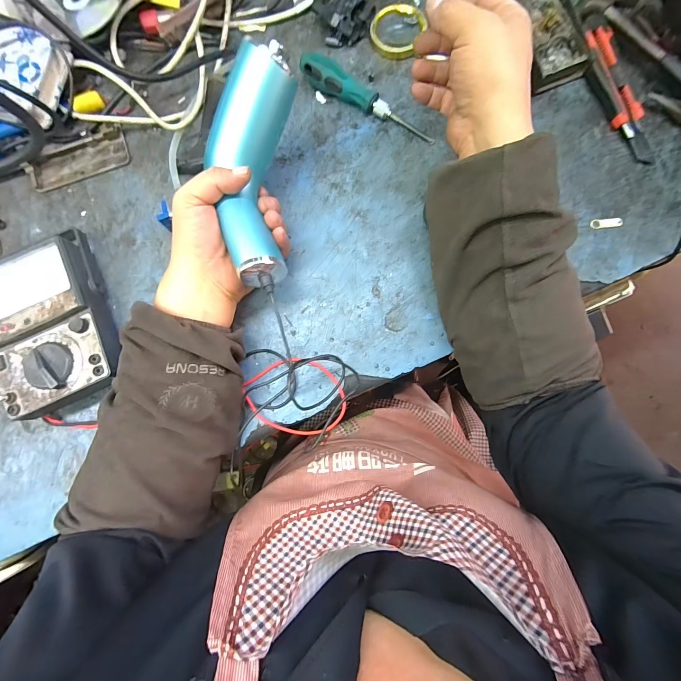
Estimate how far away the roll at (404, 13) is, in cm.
39.4
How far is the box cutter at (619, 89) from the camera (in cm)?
37.2
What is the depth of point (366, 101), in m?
0.363
